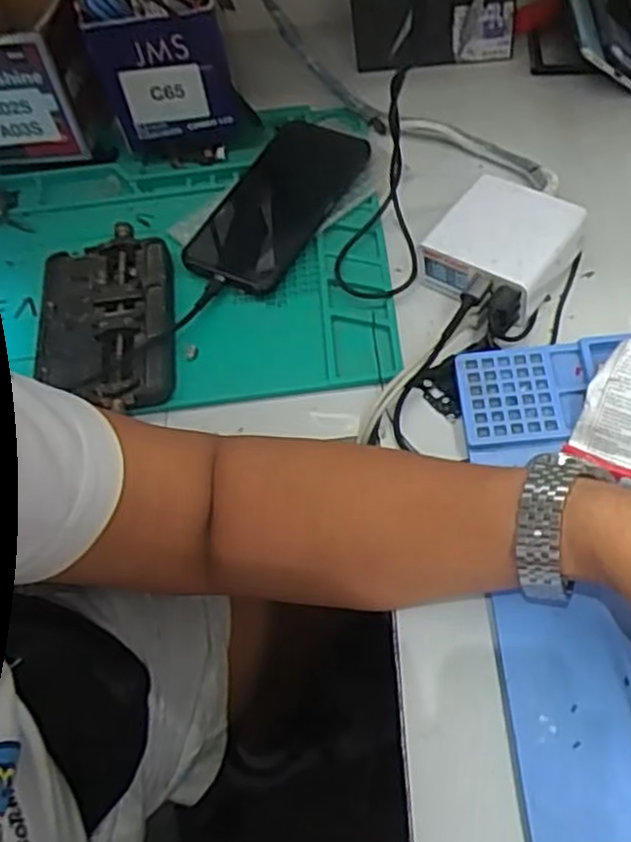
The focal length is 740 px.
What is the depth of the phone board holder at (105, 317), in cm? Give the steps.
Edges: (119, 223), (119, 412)
True span ~ 13.2 cm
Span in pixels = 412 - 223 = 189 px
Distance from the camera = focal length * true span / span in pixels = 740 * 13.2 / 189 = 51.7 cm
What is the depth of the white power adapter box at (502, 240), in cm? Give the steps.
Edges: (441, 218), (567, 272)
True span ~ 9.7 cm
Span in pixels = sqrt((567 - 441)**2 + (272 - 218)**2) = 137 px
Distance from the camera = focal length * true span / span in pixels = 740 * 9.7 / 137 = 52.4 cm
